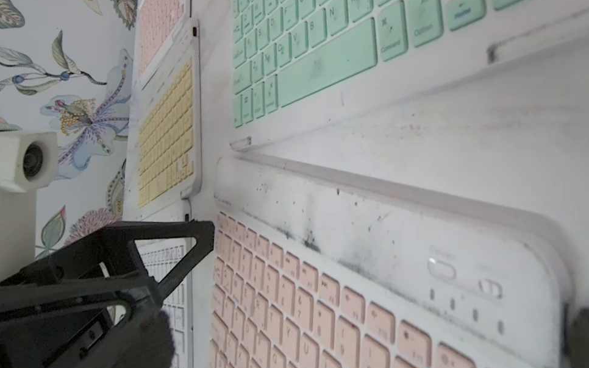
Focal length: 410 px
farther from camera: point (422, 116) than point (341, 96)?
no
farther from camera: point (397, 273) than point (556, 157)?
yes
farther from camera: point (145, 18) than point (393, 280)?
yes
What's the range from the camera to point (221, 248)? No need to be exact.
approximately 31 cm
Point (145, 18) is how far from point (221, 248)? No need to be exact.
approximately 40 cm
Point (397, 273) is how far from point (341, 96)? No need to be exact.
approximately 7 cm
